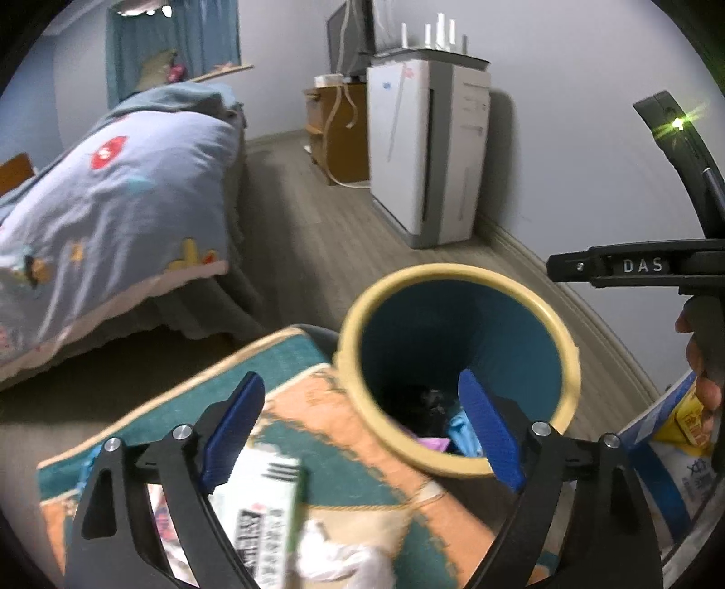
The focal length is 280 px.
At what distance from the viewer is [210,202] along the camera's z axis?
1.015 ft

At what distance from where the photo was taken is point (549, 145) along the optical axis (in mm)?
514

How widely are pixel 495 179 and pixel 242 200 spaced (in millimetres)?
1134

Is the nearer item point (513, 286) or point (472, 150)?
point (513, 286)

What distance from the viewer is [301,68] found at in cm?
197.8

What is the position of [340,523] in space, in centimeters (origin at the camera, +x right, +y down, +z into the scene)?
(-1.8, 18.1, 17.1)

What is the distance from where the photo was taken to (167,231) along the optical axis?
28.1 cm

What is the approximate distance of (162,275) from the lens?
11.91 inches

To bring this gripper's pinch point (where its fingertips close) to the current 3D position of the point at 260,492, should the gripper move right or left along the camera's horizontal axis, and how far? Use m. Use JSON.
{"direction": "left", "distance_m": 0.081}

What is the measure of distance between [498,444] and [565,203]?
723 mm

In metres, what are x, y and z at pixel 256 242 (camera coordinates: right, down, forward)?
(-0.377, -0.200, 0.922)

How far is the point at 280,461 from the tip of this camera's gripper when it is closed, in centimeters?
13.4

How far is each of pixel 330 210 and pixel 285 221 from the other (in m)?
0.188

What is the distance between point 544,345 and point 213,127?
0.540 m

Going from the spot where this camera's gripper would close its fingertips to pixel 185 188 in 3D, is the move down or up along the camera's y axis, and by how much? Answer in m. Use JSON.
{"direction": "up", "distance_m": 0.174}

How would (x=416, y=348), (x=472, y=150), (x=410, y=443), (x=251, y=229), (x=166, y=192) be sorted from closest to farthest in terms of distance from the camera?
(x=410, y=443) → (x=166, y=192) → (x=416, y=348) → (x=472, y=150) → (x=251, y=229)

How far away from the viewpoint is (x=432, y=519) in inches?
6.58

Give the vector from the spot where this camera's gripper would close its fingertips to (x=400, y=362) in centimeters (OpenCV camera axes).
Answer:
(5.7, 6.1, 28.2)

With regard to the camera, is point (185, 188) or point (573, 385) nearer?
point (573, 385)

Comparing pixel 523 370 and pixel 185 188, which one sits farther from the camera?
pixel 523 370

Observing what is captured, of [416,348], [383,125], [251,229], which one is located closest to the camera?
[416,348]

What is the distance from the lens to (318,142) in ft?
4.070

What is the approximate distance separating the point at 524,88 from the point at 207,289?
0.897 m

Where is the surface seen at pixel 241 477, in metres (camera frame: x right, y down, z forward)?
(-0.100, 0.147, 0.179)

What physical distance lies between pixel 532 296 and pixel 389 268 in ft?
1.682

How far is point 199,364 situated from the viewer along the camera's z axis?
557mm

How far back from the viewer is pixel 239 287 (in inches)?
19.82
